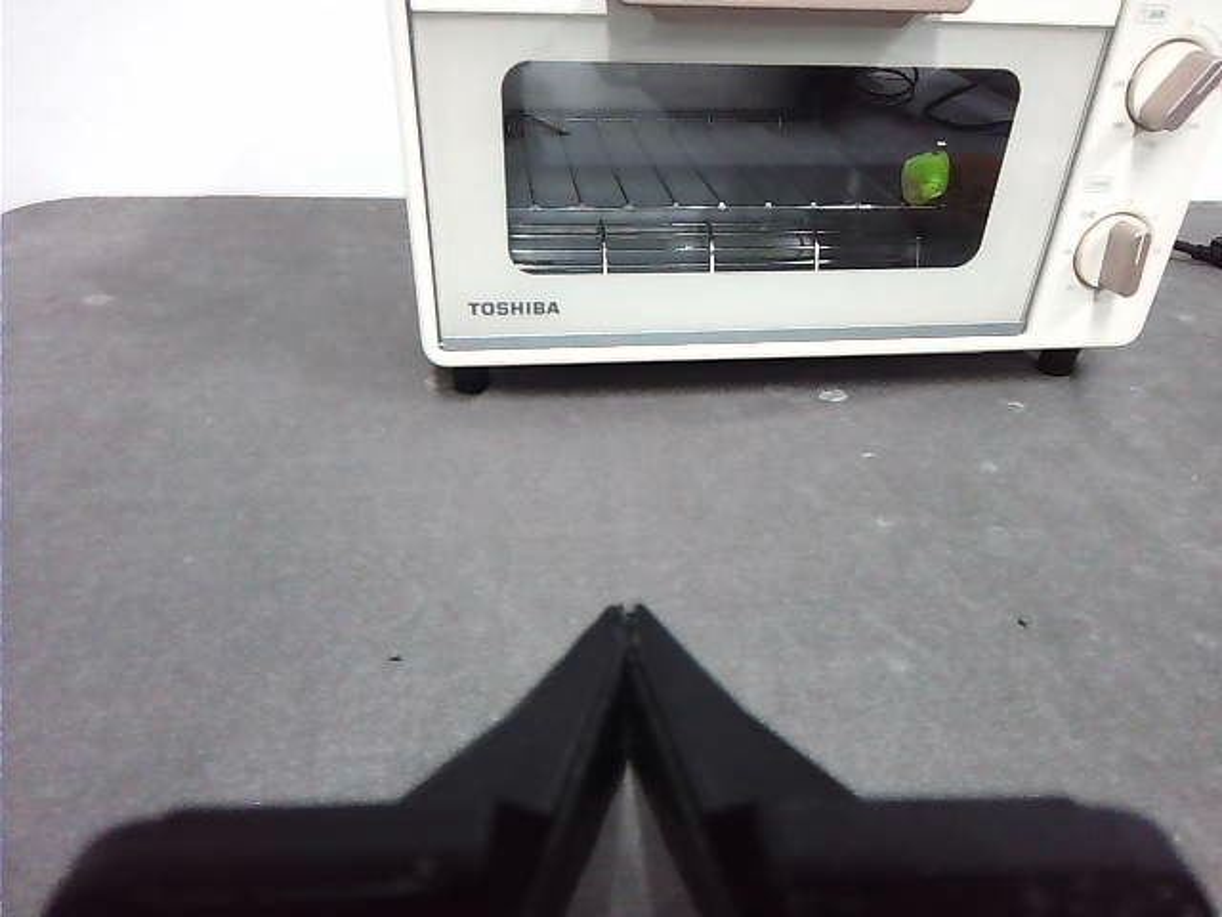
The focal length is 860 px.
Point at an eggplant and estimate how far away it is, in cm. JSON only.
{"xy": [925, 178], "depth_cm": 39.7}
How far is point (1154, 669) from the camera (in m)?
0.295
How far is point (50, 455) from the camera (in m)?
0.381
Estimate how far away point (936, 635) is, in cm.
30.6
